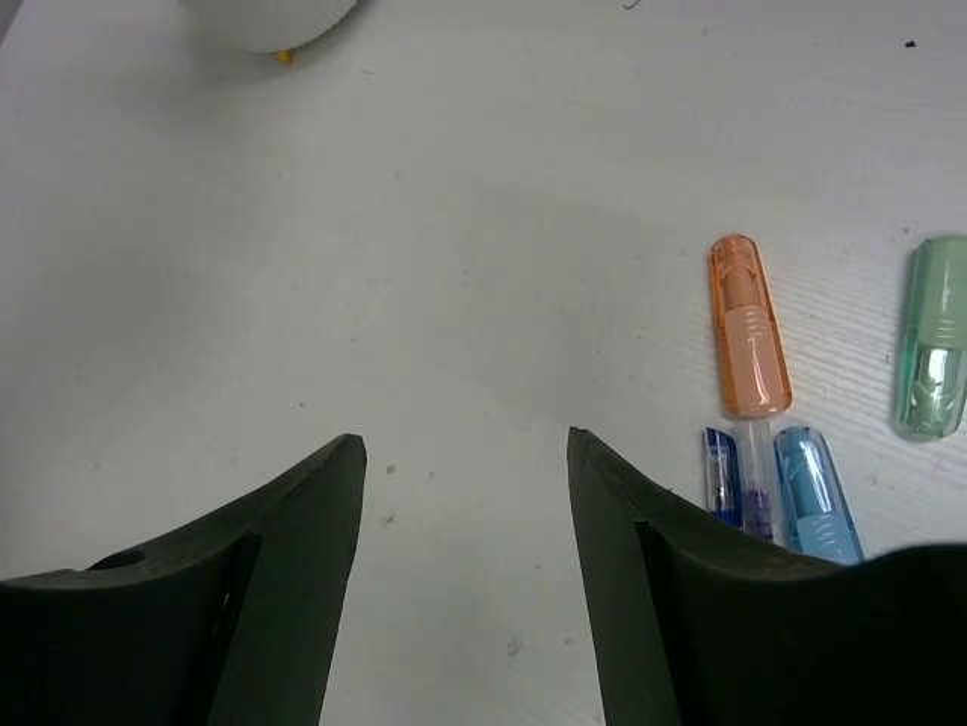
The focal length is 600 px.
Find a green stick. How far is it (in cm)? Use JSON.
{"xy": [939, 336], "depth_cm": 23.8}
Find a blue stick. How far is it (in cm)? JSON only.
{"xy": [813, 490], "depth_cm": 24.3}
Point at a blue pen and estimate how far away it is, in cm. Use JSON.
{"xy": [721, 474], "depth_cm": 26.2}
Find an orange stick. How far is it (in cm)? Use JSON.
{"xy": [750, 345], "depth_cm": 26.0}
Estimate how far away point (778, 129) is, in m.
0.29
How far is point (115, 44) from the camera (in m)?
0.47
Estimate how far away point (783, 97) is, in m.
0.29
